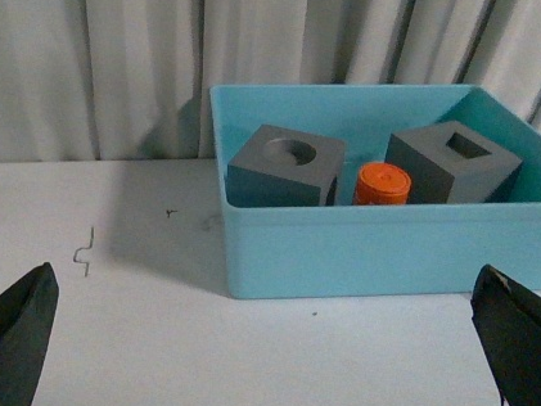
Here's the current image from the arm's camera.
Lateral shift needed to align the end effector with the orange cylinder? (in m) right by 0.145
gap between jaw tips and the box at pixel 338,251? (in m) 0.320
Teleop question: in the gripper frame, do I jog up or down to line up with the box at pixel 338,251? down
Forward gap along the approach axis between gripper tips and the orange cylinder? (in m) 0.300
